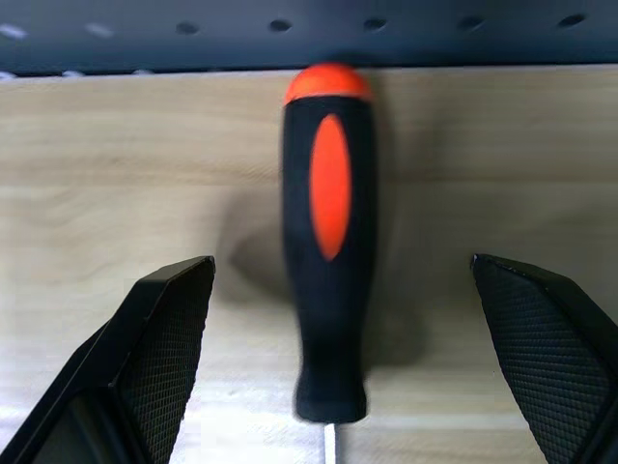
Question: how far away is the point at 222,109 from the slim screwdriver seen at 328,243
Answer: ~5.5 cm

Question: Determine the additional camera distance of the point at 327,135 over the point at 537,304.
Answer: Close to 2.1 cm.

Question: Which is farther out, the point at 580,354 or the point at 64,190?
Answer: The more distant is the point at 64,190.

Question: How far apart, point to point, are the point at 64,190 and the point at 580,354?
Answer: Around 13.9 cm, point to point.

